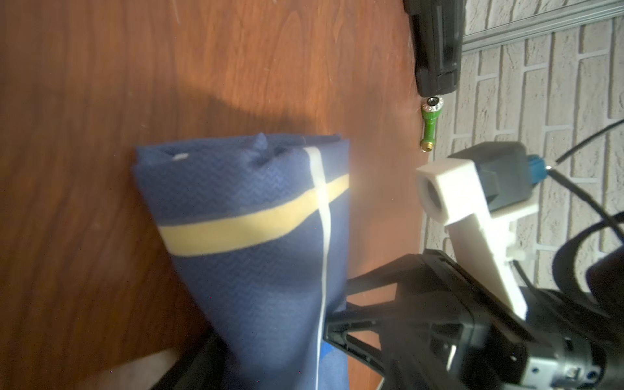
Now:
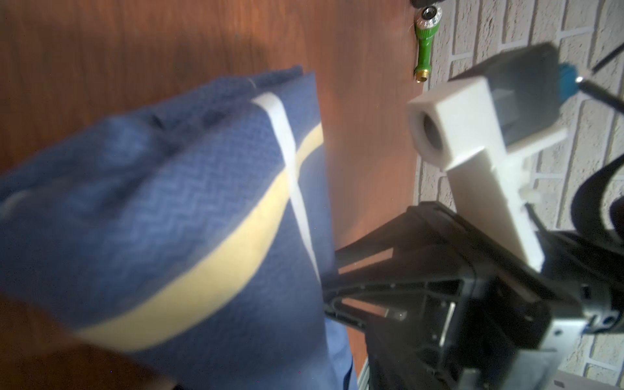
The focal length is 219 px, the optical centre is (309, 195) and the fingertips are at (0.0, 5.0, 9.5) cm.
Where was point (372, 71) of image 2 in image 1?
[386, 136]
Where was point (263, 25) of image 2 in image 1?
[322, 104]
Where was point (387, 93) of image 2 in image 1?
[396, 155]
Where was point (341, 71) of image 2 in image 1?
[364, 132]
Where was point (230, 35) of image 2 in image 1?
[306, 107]
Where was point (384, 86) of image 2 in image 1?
[395, 149]
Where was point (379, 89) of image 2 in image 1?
[391, 150]
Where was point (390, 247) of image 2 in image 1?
[394, 282]
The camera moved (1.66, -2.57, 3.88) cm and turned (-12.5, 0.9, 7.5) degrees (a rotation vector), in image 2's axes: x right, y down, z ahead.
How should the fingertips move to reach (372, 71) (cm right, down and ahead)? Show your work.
In image 1: (386, 136)
Lens distortion: small
With the camera's turn undone = (386, 136) rotated by (12.5, -0.9, -7.5) degrees = (377, 71)
Shift in x = 377 - 372 = 5 px, too small to triangulate
Depth ≈ 21.0 cm
Right of the camera ≈ 6.1 cm
Down from the camera ≈ -11.2 cm
Offset = (right, down, depth) - fingertips = (6.1, -11.2, 21.0) - (0.0, 5.0, 9.5) = (6.1, -16.2, 11.5) cm
Between the fingers? no
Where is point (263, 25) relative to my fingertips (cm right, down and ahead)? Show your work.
In image 1: (322, 104)
Lens distortion: small
With the camera's turn undone = (322, 104) rotated by (12.5, -0.9, -7.5) degrees = (303, 41)
Shift in x = 303 - 263 = 40 px
Pixels from centre = 303 - 309 = -6 px
Depth = (focal length × move right - pixels from centre × move ahead) / shift = (219 × 1.66 - (-6) × 3.88) / 40 = (363.54 - (-23.28)) / 40 = 386.82 / 40 = 9.7 cm
Right of the camera ≈ -2.0 cm
Down from the camera ≈ -7.1 cm
Offset = (right, down, depth) - fingertips = (-2.0, -7.1, 9.7) - (0.0, 5.0, 9.5) = (-2.0, -12.1, 0.2) cm
Between the fingers? no
